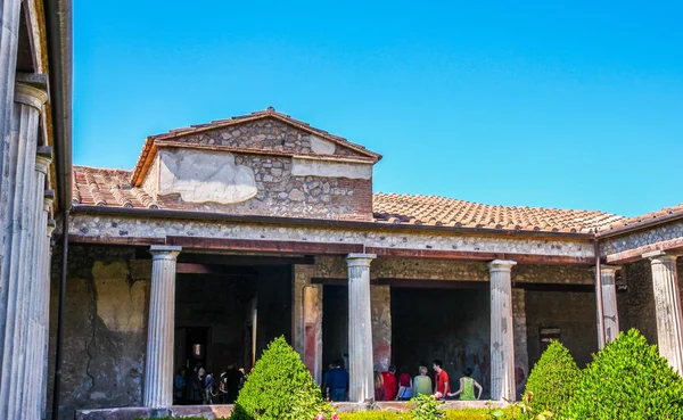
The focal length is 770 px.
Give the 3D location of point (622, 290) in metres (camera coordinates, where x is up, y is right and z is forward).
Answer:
(-1.61, 5.60, 15.39)

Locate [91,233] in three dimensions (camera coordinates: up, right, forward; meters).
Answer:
(-0.33, -3.43, 10.59)

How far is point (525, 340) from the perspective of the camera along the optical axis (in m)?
14.8

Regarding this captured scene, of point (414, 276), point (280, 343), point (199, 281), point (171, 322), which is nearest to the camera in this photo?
point (280, 343)

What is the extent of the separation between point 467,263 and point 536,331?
2.82m

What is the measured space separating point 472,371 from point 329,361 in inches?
109

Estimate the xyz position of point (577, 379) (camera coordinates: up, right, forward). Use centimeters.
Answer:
(-204, 284, 926)

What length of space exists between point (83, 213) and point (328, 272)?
469 centimetres

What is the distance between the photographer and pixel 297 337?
1322 cm

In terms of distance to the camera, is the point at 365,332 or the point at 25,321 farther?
the point at 365,332

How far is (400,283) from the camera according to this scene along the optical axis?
1403 cm

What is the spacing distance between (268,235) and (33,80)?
21.2 ft

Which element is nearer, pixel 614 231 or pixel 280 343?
pixel 280 343

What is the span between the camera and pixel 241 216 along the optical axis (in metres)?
11.2

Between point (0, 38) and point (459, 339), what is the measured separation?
13.1 metres

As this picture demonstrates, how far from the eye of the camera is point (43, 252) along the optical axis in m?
8.81

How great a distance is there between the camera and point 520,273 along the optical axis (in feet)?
48.5

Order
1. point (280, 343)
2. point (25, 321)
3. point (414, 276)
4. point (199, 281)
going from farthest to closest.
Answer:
1. point (199, 281)
2. point (414, 276)
3. point (280, 343)
4. point (25, 321)

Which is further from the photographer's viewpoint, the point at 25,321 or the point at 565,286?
the point at 565,286

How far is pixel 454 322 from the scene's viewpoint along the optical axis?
52.0 ft

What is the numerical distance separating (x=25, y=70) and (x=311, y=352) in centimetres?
882

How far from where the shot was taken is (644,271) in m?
15.2

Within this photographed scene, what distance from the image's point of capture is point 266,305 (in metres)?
15.3
